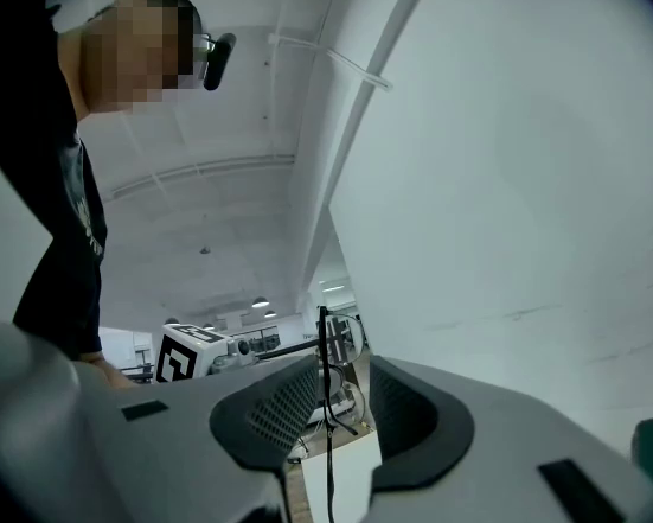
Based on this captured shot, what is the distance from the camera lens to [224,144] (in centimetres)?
186.6

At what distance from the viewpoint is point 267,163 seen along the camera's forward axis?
7.454 ft

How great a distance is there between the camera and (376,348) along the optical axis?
3.545ft

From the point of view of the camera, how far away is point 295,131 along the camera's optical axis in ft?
6.309

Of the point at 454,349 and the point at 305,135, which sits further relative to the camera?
the point at 305,135

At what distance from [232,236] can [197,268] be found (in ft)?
5.193

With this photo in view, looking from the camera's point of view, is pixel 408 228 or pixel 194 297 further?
pixel 194 297

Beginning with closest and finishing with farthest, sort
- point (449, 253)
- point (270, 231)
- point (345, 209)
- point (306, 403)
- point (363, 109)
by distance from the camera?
point (306, 403) → point (449, 253) → point (363, 109) → point (345, 209) → point (270, 231)

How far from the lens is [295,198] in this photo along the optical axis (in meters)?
2.720

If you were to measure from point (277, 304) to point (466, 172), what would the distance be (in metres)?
5.915

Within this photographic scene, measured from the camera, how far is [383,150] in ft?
2.317

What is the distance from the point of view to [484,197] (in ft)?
1.155

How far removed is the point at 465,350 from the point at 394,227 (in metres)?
0.558

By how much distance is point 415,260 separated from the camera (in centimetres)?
64.8

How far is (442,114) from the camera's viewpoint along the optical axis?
39.6 centimetres

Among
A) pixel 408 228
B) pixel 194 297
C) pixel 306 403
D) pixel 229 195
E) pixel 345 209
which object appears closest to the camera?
pixel 306 403

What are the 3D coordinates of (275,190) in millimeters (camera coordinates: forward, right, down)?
(2980, -893, -1230)

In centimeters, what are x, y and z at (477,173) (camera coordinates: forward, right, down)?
(35.5, 39.2, -23.9)

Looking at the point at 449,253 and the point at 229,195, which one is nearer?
the point at 449,253

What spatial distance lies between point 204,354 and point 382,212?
0.831m

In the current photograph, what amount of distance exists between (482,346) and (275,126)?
2578 mm

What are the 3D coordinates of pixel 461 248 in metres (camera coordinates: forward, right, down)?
(0.447, 0.398, -0.042)

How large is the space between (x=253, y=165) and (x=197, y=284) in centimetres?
420.6
